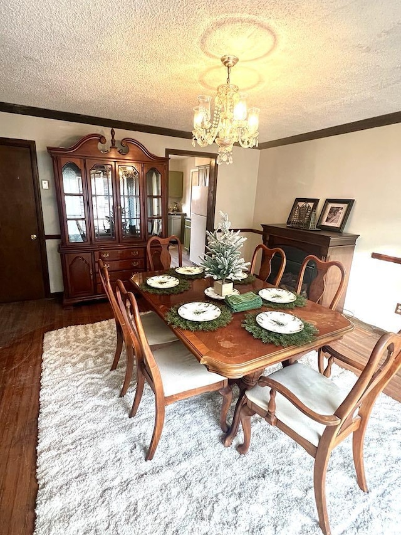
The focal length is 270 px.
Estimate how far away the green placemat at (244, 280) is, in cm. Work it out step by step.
Edge pixels: (233, 280), (254, 280)
Physical span ≈ 17.9 cm
Apparent span = 254 - 233 = 21 px
Distance from the camera = focal length · physical span / apparent span = 270 · 17.9 / 21 = 230.1 cm
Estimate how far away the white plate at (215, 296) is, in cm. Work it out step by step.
Edge pixels: (204, 291), (239, 293)
Physical span ≈ 25.4 cm
Apparent span = √((239 - 204)² + (293 - 291)²) = 35 px
Distance from the camera = focal length · physical span / apparent span = 270 · 25.4 / 35 = 195.9 cm
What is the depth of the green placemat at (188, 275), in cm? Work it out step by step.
Edge pixels: (169, 274), (203, 271)
Physical span ≈ 30.2 cm
Apparent span = √((203 - 169)² + (274 - 271)²) = 34 px
Distance from the camera = focal length · physical span / apparent span = 270 · 30.2 / 34 = 239.8 cm
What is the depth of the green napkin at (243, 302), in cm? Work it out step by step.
Edge pixels: (227, 305), (261, 298)
Physical span ≈ 22.5 cm
Apparent span = √((261 - 227)² + (305 - 298)²) = 35 px
Distance from the camera = focal length · physical span / apparent span = 270 · 22.5 / 35 = 173.6 cm
